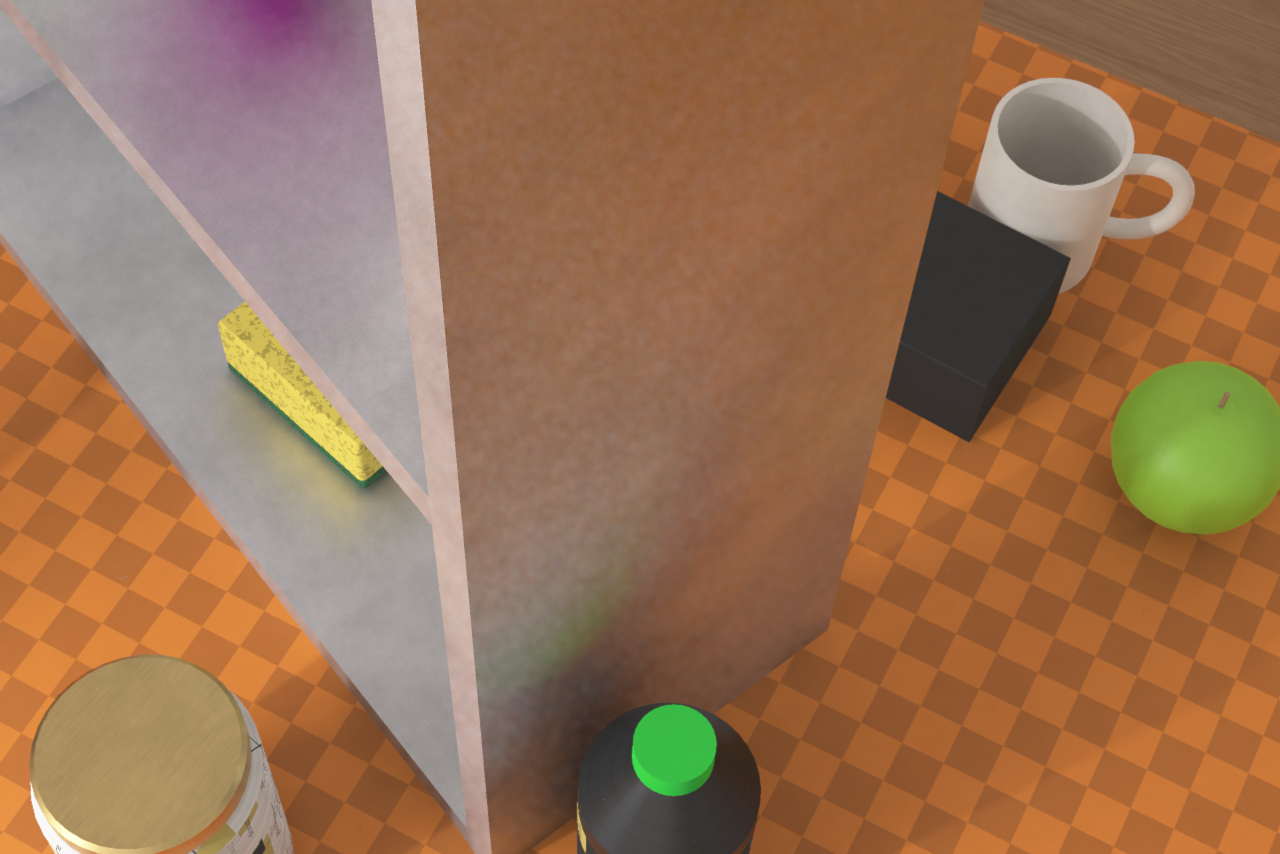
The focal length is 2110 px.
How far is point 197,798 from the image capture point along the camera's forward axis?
0.76 meters

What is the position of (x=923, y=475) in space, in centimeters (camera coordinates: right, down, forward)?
(13.2, 2.3, 98.3)

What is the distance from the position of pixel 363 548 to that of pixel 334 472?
4.1cm

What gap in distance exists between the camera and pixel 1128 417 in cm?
94.1

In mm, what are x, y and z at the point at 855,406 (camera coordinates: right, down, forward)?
(77, -7, 756)

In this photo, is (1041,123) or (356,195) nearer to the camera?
(356,195)

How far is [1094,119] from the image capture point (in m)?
1.00

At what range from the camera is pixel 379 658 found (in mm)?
908

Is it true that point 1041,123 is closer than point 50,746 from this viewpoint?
No

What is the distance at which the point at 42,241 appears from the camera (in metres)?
1.01

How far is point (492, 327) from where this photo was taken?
0.54 metres

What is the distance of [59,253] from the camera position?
39.80 inches

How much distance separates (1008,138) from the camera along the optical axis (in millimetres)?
1023

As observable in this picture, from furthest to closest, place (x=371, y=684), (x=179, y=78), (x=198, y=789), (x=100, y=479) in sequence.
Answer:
(x=100, y=479) > (x=371, y=684) > (x=198, y=789) > (x=179, y=78)

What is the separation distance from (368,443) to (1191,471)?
0.42 metres

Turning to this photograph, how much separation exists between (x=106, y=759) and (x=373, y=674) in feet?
0.53

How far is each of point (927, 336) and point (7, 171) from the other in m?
0.46
